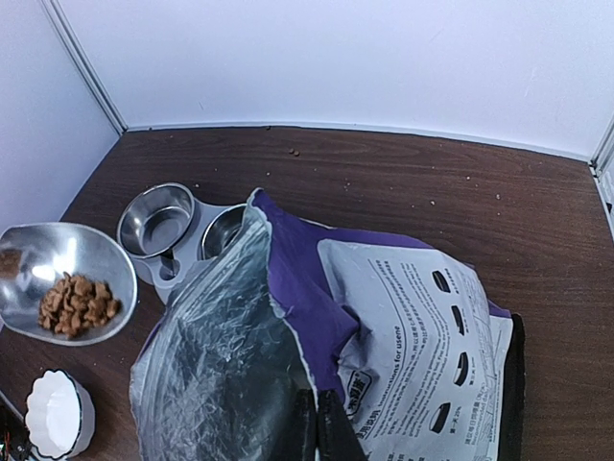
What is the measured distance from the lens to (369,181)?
0.514 metres

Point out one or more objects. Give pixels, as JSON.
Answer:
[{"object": "pet food", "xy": [75, 303]}]

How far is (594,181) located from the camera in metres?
0.439

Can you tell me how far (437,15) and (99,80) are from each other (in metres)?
0.804

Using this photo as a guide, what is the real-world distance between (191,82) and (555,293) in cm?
77.3

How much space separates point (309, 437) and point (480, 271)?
395mm

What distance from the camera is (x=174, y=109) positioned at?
0.705m

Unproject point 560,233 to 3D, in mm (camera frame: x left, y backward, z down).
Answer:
(-382, -398, 8)

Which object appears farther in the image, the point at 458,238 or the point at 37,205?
the point at 37,205

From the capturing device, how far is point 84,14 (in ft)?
1.673

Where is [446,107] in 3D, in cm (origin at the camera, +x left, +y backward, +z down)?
(-24.6, -53.1, -22.1)

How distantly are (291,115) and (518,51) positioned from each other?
0.454 metres

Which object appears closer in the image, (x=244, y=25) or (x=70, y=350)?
(x=70, y=350)

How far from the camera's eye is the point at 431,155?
0.530m

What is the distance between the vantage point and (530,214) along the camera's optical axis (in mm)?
427

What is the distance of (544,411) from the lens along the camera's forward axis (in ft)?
0.888

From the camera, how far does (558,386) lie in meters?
0.282

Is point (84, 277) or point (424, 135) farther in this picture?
point (424, 135)
